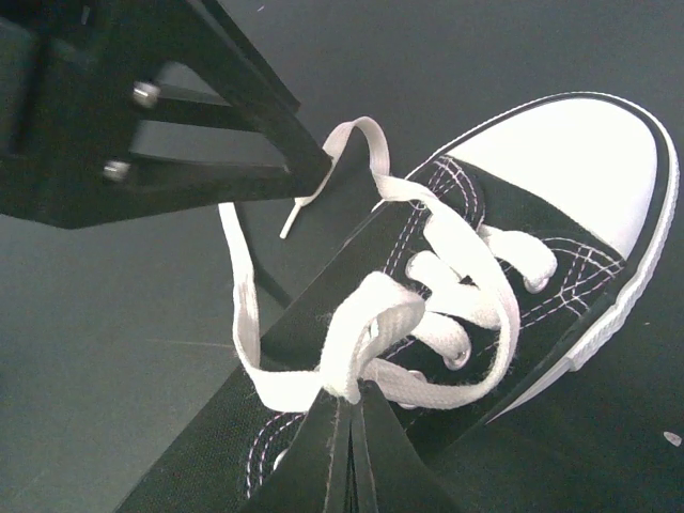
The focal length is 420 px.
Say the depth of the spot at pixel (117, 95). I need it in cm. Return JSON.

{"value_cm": 9}

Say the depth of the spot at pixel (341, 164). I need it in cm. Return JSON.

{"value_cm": 21}

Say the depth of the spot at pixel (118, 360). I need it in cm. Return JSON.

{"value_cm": 20}

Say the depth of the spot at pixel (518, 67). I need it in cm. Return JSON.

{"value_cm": 21}

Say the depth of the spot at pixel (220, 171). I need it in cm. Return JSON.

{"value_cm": 13}

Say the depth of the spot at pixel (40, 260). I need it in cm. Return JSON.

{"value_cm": 25}

